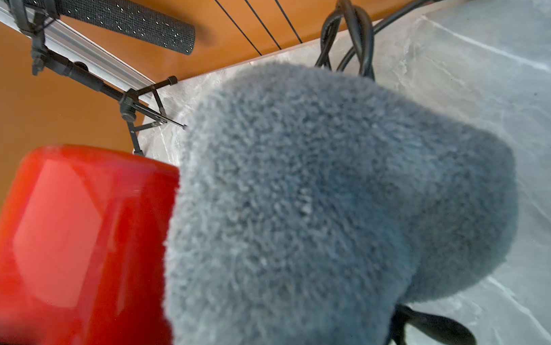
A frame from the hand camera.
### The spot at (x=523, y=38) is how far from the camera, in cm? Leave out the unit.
18.2

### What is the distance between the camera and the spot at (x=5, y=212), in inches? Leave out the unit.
2.8

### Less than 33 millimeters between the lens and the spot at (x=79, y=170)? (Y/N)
N

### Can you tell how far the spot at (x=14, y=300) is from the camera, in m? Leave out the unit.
0.063

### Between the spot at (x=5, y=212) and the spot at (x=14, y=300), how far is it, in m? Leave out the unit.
0.028

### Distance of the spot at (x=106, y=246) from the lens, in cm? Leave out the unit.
7.1

